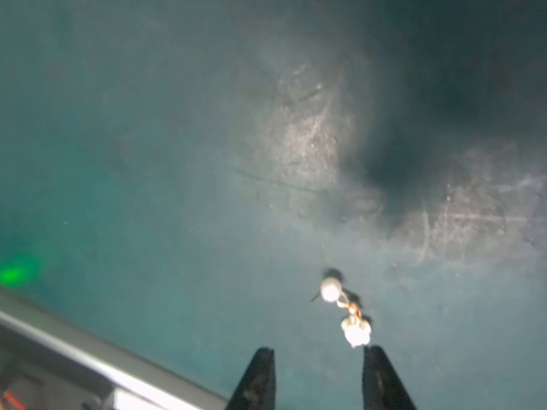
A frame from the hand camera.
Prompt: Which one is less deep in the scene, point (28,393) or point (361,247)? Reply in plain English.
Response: point (361,247)

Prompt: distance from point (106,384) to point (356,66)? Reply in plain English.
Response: Straight line: 8.4 inches.

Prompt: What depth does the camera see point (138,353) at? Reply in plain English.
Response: About 7.9 inches from the camera.

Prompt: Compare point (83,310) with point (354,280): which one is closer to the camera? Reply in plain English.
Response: It looks like point (354,280) is nearer.

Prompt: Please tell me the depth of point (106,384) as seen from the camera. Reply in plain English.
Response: Roughly 8.5 inches from the viewpoint.

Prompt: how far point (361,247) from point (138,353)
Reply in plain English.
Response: Straight line: 5.6 inches.

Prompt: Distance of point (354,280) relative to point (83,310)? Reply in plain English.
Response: Just about 5.7 inches.

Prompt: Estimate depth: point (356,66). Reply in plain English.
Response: Approximately 3.7 inches.

